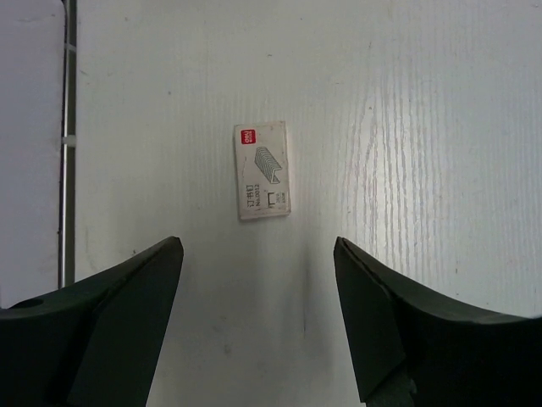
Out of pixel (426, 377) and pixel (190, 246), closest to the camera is pixel (426, 377).
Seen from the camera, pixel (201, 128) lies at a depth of 8.5 inches.
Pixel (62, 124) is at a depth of 8.8 inches.
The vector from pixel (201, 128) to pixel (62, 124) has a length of 3.9 inches.
